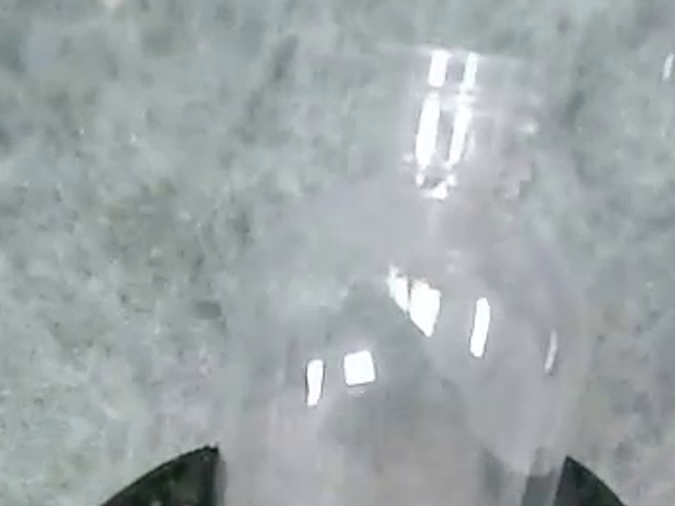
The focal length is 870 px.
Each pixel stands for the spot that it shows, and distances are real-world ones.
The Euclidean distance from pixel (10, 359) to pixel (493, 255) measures 3 inches.
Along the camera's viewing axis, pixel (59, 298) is 6 inches out.
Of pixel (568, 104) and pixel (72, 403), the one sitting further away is pixel (72, 403).
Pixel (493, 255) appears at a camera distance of 6 inches.
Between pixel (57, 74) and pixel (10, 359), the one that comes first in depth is pixel (57, 74).
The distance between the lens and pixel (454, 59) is 5 inches.
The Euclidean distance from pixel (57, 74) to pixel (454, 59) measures 2 inches.
